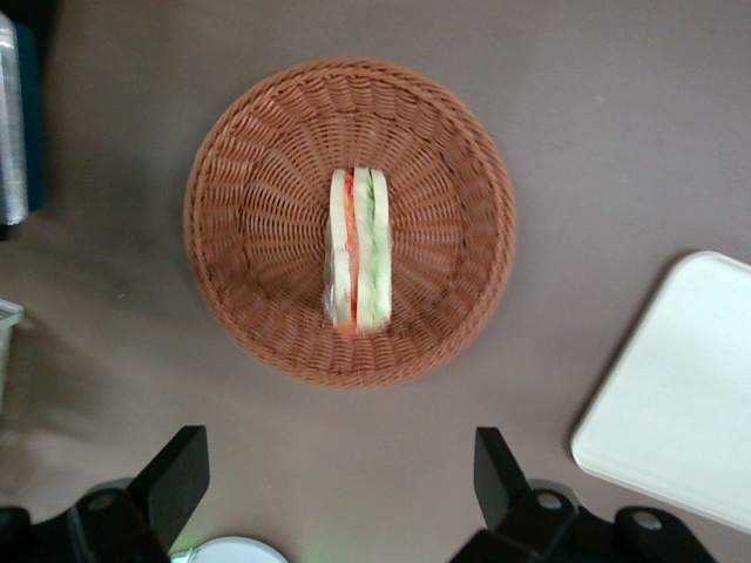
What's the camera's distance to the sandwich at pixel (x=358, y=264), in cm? 36.5 cm
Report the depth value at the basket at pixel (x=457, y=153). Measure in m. 0.399 m
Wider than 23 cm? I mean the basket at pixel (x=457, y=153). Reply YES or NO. YES
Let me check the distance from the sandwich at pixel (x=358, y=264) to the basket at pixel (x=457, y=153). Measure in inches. 5.3 in
